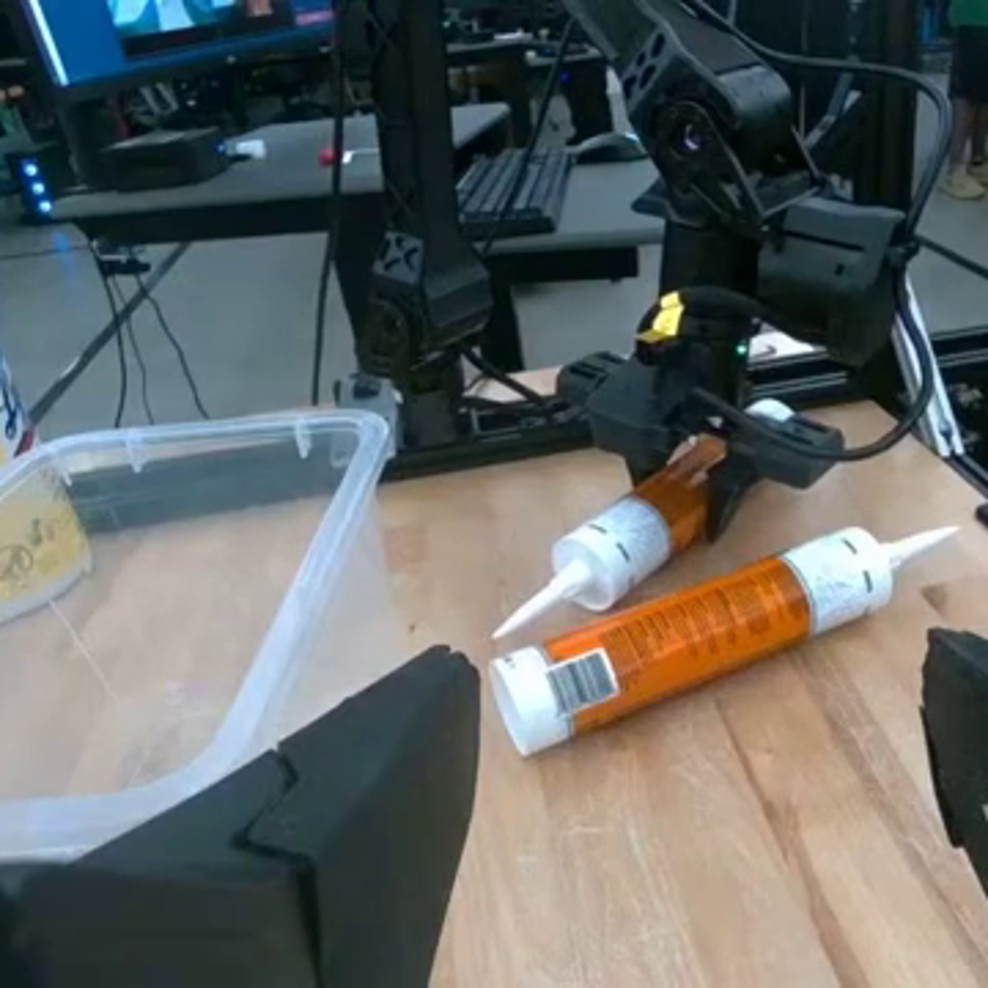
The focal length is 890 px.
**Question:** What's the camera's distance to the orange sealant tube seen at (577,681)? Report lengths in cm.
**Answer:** 41.8 centimetres

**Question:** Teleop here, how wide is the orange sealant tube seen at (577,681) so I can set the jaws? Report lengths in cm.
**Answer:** 4.3 centimetres

